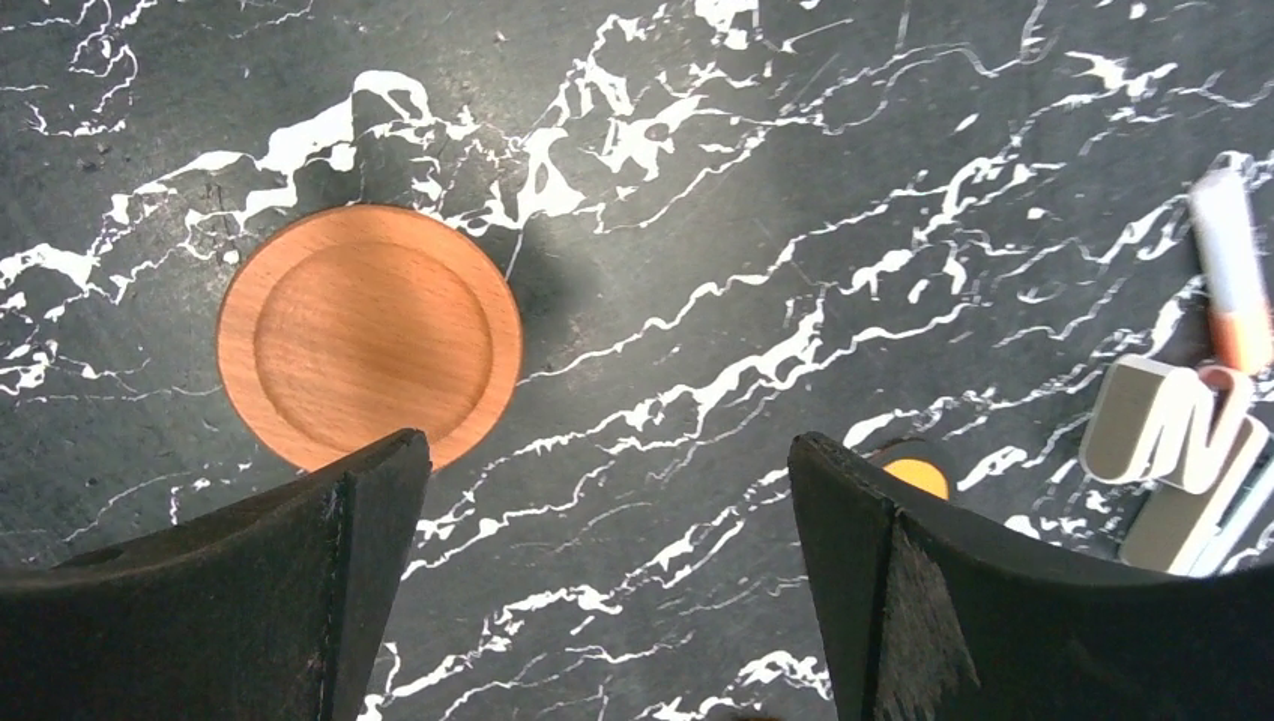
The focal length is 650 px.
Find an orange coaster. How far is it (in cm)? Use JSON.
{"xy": [368, 323], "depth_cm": 20.1}
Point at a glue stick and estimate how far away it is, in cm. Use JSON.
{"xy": [1219, 196], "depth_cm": 31.2}
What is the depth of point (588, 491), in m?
0.25
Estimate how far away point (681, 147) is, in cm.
22.4
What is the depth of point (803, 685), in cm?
32.5
